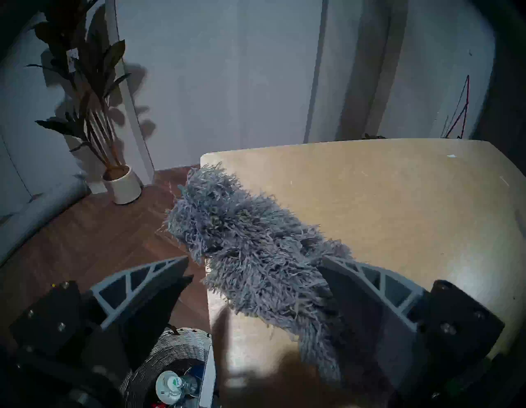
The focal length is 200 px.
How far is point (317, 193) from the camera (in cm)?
33.0
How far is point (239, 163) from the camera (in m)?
0.393
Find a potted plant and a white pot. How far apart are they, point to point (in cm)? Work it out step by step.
Potted plant: at (90, 78), depth ≈ 87.6 cm
White pot: at (125, 189), depth ≈ 129.8 cm
Offset in the image plane ≈ 58.1 cm
Depth offset = 129.8 - 87.6 = 42.2 cm
Total distance = √(offset in the image plane² + depth offset²) = √(58.1² + 42.2²) = 71.8 cm
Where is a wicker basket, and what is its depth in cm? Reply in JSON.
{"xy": [183, 344], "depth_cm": 57.0}
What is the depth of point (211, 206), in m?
0.212
